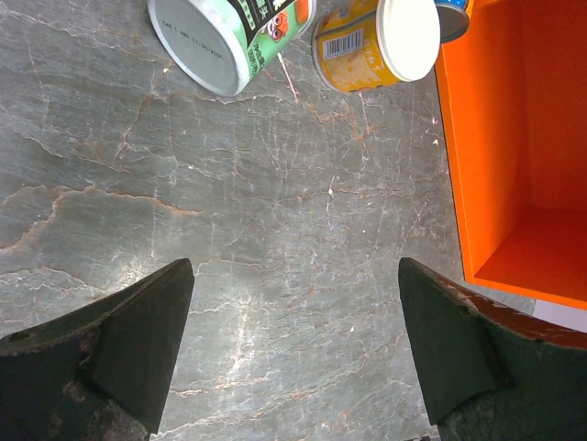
* **depth at the white-lidded can at column 376, row 41:** 23.7 cm
* **foreground pick, the green can at column 225, row 38 vs the point at column 192, row 50:** The green can at column 225, row 38
* **depth at the point at column 293, row 426:** 31.2 cm
* **3D dist the green can at column 225, row 38 to the white-lidded can at column 376, row 41:** 11.4 cm
